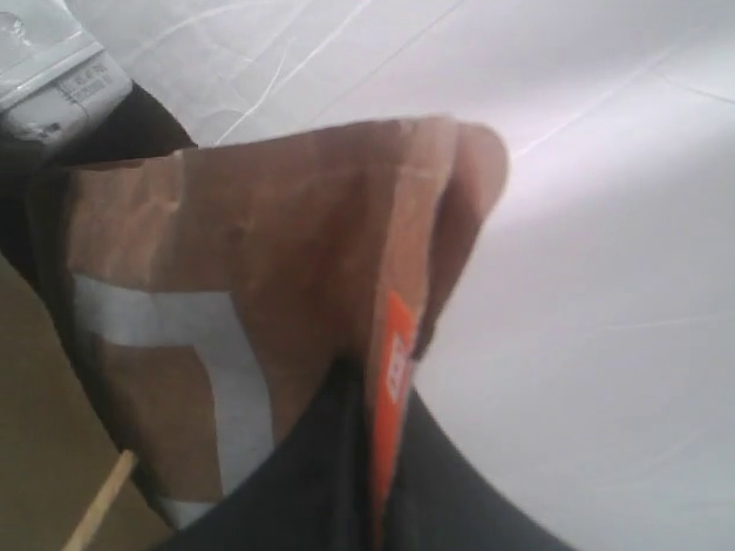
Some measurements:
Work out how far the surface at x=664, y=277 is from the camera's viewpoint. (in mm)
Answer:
460 millimetres or so.
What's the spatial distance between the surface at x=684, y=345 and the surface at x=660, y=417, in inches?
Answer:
2.5 inches
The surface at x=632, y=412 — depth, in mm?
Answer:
Depth: 485 millimetres.
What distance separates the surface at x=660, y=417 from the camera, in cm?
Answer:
The camera is 47.7 centimetres from the surface at x=660, y=417.
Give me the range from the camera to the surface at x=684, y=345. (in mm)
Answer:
About 461 millimetres from the camera.
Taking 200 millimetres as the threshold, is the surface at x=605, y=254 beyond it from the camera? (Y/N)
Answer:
Y
